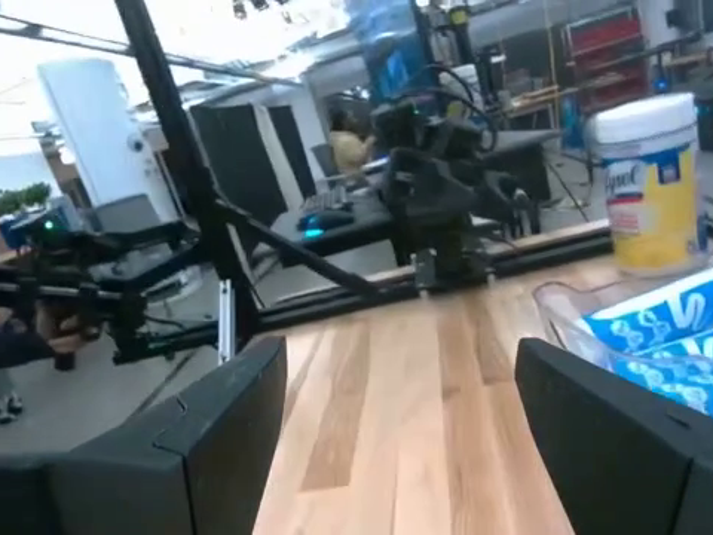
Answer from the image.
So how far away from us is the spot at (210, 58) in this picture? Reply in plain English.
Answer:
The spot at (210, 58) is at a depth of 493.8 centimeters.
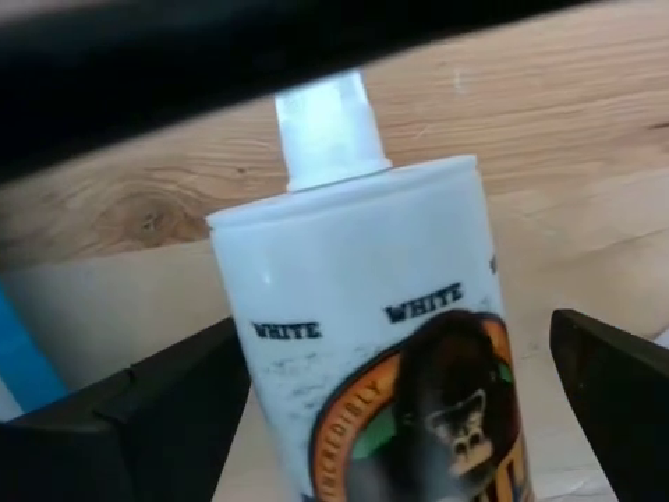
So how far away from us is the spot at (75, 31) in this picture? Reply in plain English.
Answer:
The spot at (75, 31) is at a depth of 10.6 centimeters.
